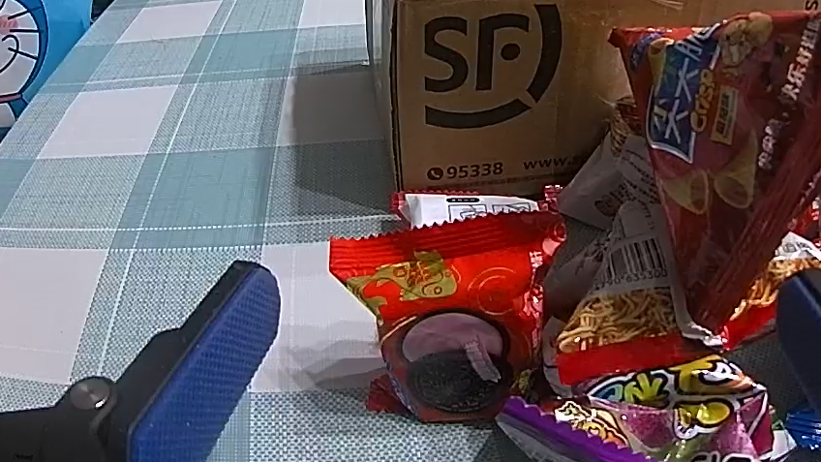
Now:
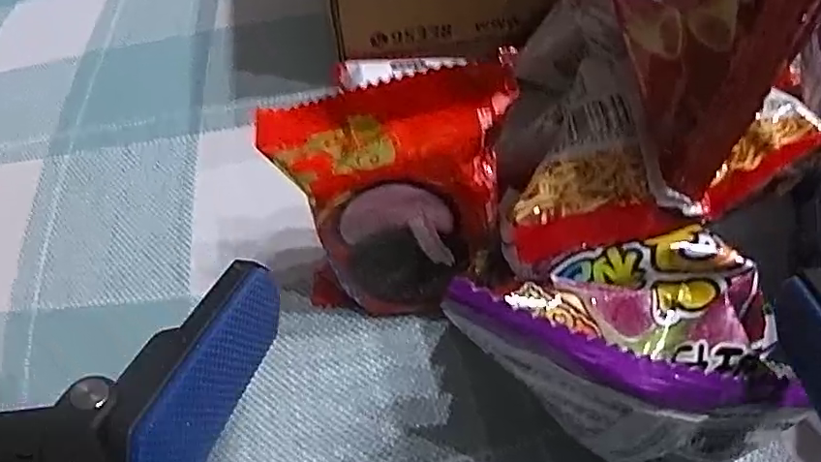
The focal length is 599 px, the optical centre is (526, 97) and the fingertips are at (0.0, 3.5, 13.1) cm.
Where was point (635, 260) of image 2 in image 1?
[661, 384]
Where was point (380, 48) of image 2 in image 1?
[437, 181]
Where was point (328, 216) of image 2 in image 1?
[393, 336]
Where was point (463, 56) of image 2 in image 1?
[514, 194]
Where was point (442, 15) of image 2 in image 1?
[495, 153]
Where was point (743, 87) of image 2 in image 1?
[759, 237]
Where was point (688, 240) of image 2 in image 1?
[708, 368]
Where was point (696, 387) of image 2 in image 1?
out of view
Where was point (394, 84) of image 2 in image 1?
[456, 225]
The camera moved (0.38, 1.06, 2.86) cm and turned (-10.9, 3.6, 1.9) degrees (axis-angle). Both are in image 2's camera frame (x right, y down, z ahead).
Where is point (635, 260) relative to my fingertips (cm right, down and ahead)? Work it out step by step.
Same point in image 1: (661, 384)
Lens distortion: too large to triangulate
Estimated depth: about 14.5 cm
Right of the camera: about 2.8 cm
Down from the camera: about 4.1 cm
From the fingertips = (right, down, depth) - fingertips = (2.8, 4.1, 14.5) - (0.0, 3.5, 13.1) = (2.8, 0.6, 1.4) cm
Would the fingertips close on that exact spot? maybe
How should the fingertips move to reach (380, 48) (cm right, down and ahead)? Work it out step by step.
Same point in image 1: (437, 181)
Lens distortion: too large to triangulate
Estimated depth: about 29.2 cm
Right of the camera: about -7.3 cm
Down from the camera: about -2.4 cm
From the fingertips = (right, down, depth) - fingertips = (-7.3, -2.4, 29.2) - (0.0, 3.5, 13.1) = (-7.3, -5.9, 16.1) cm
Would the fingertips close on that exact spot? no
